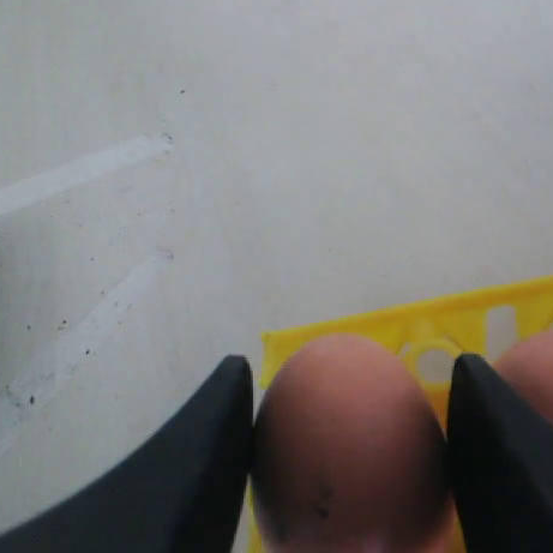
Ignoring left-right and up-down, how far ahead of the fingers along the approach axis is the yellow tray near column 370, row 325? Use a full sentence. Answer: Looking down the gripper's axis, the fingertips are behind the yellow tray near column 370, row 325 by 8.2 cm.
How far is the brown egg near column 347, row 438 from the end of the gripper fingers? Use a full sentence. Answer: Measured from the fingertips, the brown egg near column 347, row 438 is 2.4 cm away.
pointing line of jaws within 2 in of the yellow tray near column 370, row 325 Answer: yep
